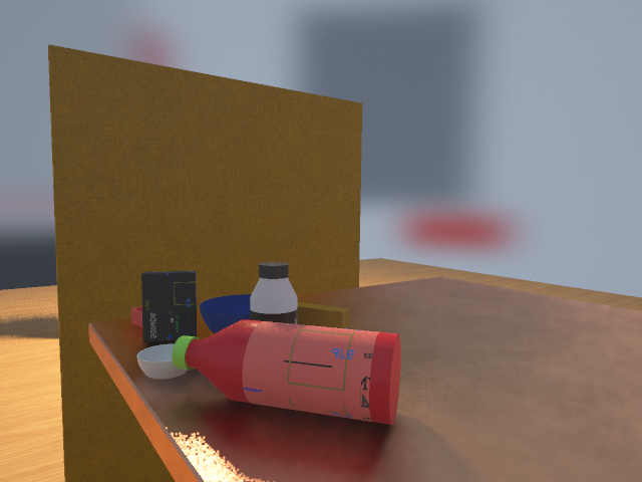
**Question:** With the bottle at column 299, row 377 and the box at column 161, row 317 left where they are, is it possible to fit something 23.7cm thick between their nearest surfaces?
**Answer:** Nope

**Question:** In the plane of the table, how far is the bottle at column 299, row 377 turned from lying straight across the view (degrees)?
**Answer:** About 17 degrees

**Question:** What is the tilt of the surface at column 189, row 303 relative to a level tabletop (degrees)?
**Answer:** About 90 degrees

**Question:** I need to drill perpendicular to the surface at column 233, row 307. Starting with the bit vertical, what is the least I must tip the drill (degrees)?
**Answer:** About 65 degrees

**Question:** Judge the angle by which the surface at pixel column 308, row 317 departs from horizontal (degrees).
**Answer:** About 90 degrees

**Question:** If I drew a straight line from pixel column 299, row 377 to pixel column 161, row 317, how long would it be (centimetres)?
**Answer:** About 27.9cm

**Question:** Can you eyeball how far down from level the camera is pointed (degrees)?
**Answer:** About 5 degrees

